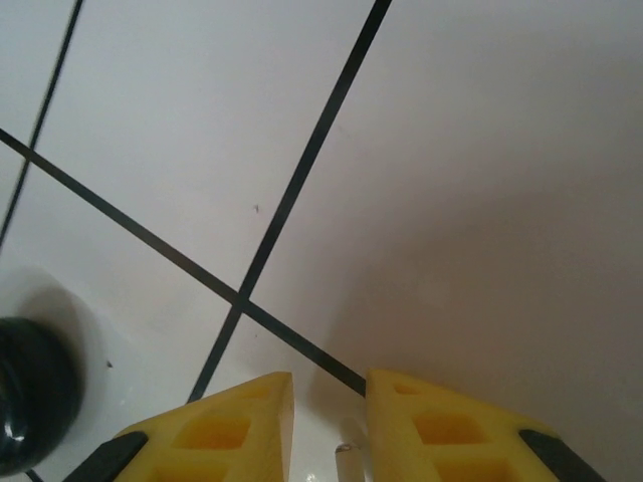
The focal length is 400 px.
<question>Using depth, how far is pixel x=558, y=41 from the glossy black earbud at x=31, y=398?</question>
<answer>16cm</answer>
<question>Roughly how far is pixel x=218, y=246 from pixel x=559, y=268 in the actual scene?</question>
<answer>8cm</answer>
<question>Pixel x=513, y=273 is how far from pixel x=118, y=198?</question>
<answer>11cm</answer>
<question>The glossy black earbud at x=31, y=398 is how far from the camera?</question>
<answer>12cm</answer>
